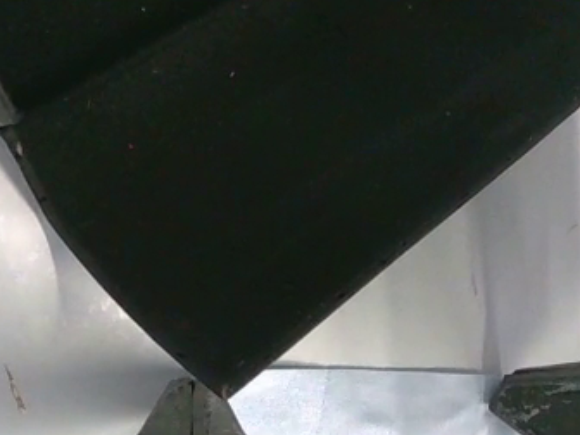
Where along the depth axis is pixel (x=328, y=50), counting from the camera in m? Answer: 0.155 m.
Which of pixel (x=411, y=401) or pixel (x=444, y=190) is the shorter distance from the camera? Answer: Pixel (x=444, y=190).
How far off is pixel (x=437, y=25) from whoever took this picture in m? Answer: 0.166 m.
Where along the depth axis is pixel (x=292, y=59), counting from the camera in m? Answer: 0.150 m.
